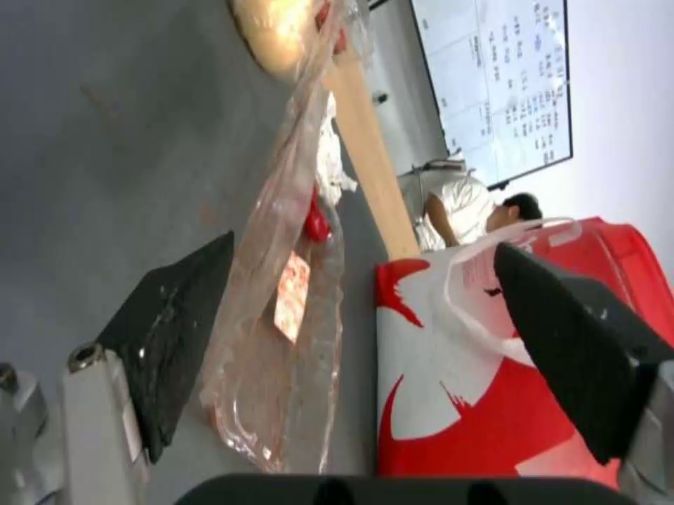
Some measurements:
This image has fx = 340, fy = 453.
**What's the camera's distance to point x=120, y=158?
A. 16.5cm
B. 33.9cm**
A

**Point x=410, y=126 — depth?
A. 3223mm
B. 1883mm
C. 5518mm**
A

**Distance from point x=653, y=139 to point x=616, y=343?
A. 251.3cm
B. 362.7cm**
B

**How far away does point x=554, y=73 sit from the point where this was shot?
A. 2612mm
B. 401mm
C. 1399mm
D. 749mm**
A

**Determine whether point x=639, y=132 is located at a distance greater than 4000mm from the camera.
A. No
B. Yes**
A

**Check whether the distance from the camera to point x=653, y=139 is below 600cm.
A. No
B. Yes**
B

